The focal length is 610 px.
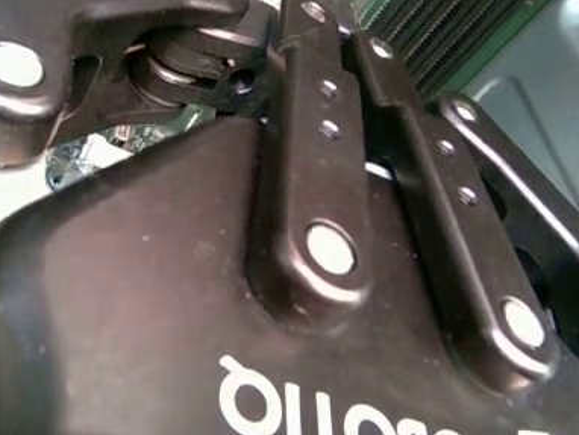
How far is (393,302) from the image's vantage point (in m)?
0.072

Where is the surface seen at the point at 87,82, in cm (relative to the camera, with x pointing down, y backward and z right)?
(-2.1, -9.0, -3.1)

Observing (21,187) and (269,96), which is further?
(269,96)

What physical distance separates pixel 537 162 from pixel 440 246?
0.416 ft

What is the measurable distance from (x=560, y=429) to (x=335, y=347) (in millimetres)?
29

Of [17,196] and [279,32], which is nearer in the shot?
[17,196]

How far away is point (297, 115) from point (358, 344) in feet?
0.100

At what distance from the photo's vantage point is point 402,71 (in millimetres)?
112

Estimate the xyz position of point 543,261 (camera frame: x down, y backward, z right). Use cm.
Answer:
(0.7, -10.1, 4.1)

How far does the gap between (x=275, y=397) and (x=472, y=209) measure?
41 millimetres

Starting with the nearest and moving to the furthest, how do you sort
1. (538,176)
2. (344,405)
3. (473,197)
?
(344,405) → (473,197) → (538,176)

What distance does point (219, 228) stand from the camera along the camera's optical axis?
67 mm

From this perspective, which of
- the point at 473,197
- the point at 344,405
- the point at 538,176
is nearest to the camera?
the point at 344,405

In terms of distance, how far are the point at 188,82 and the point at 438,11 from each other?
0.127m

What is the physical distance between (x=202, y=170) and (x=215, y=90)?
0.037 m

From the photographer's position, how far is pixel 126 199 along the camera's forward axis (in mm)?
63

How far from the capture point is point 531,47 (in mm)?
205

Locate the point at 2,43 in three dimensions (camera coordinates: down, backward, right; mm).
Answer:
(-20, -66, -33)

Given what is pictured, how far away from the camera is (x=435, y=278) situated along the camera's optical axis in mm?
77

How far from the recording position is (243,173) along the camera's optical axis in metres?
0.075

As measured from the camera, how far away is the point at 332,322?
0.205ft

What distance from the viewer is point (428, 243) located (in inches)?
3.16
